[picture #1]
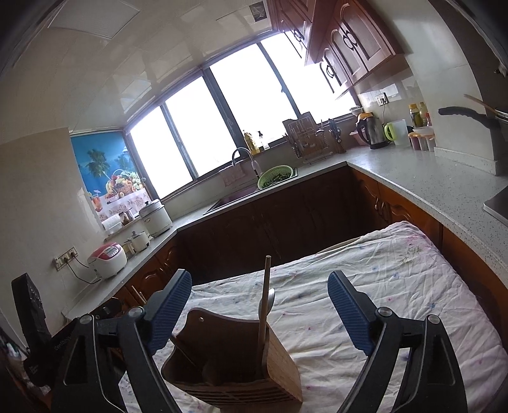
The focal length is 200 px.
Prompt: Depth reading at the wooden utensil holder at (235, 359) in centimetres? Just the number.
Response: 19.1

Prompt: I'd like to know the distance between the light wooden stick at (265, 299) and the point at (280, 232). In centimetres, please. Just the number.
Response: 127.1

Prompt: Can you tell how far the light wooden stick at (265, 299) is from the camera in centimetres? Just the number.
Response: 17.9

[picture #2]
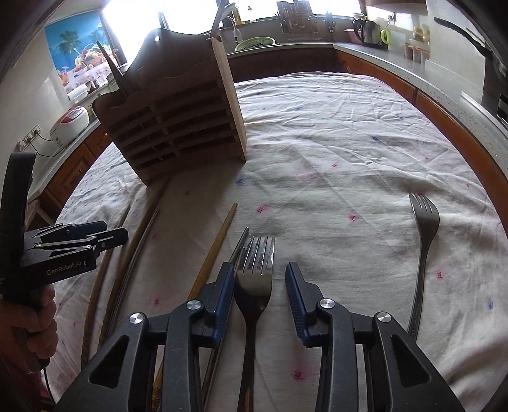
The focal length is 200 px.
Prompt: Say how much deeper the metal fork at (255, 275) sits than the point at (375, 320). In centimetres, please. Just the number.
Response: 5.6

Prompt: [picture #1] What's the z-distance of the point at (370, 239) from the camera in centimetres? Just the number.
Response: 44.4

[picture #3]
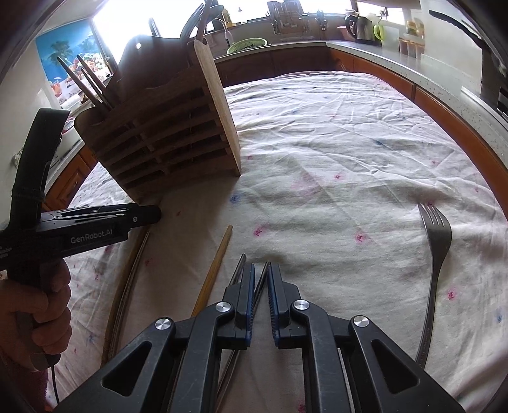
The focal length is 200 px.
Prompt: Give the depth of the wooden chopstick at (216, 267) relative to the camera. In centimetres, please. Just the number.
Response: 13.9

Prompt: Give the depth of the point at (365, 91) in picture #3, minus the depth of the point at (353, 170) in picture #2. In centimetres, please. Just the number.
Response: 10.7

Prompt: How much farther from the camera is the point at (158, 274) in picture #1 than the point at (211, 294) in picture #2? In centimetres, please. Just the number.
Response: 114.6

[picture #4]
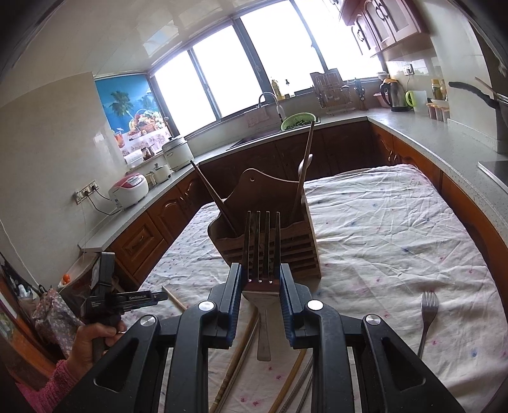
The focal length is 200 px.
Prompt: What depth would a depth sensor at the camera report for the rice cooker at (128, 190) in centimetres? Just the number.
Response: 116.8

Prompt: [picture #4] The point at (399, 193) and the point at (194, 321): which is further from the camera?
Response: point at (399, 193)

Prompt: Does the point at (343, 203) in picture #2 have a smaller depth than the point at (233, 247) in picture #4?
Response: Yes.

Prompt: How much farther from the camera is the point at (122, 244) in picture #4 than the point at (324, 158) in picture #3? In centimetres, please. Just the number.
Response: 75.7

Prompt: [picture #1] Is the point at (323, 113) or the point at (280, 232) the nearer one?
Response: point at (280, 232)

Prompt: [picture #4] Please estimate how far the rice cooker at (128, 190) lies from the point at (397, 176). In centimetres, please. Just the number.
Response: 150.5

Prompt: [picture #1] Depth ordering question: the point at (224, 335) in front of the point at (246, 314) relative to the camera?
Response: Yes.

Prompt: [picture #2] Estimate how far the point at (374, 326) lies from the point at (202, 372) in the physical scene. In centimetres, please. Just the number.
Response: 10.6

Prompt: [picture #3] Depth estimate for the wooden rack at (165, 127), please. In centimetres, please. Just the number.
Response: 14.6

